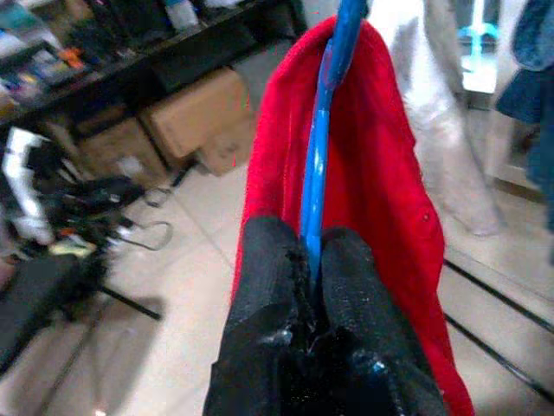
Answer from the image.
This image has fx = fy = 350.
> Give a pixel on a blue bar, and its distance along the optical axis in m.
(320, 173), 0.095 meters
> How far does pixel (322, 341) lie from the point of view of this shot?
0.061 meters.
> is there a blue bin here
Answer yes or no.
No.
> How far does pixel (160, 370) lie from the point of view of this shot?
About 1.008 meters.
